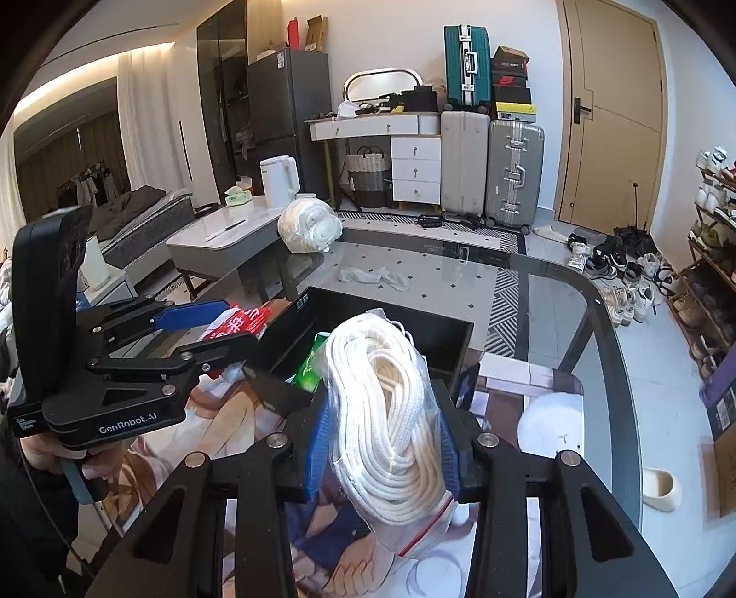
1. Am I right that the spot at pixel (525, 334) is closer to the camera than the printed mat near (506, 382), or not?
no
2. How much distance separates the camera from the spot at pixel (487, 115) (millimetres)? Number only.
1308
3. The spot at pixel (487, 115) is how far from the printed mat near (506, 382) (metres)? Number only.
1.75
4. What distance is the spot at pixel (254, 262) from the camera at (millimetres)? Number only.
533
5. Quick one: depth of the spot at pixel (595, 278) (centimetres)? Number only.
118
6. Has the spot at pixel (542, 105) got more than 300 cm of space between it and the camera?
no
